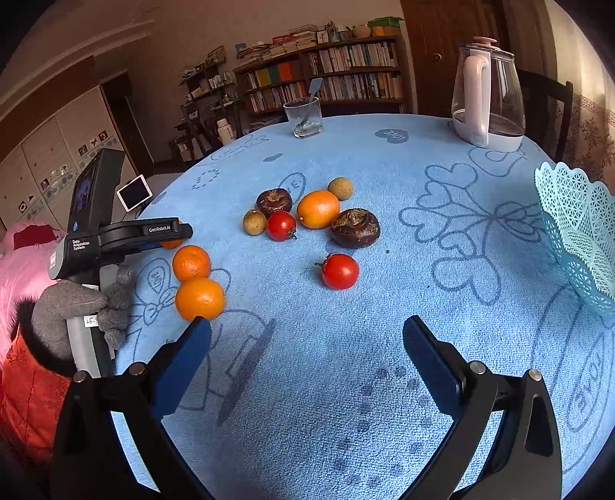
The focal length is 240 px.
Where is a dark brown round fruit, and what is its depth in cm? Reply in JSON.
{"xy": [355, 228], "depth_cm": 19.2}
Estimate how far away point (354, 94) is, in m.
1.576
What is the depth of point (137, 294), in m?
0.222
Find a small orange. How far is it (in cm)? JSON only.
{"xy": [319, 207], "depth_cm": 21.7}
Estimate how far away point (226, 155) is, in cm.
46.1
